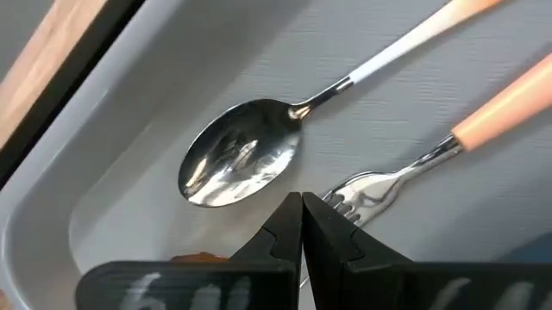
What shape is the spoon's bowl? The spoon's bowl is oval.
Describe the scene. A metal spoon and a fork with light-coloured handles lie in a grey tray. A dark gripper reaches in from the bottom edge, and a wooden surface shows at the left.
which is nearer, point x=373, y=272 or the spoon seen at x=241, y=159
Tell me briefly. That would be point x=373, y=272.
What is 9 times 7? 63
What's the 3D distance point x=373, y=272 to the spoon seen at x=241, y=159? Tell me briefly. roughly 68 millimeters
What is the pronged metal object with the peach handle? A fork
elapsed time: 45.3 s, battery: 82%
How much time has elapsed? The elapsed time is 45.3 s.
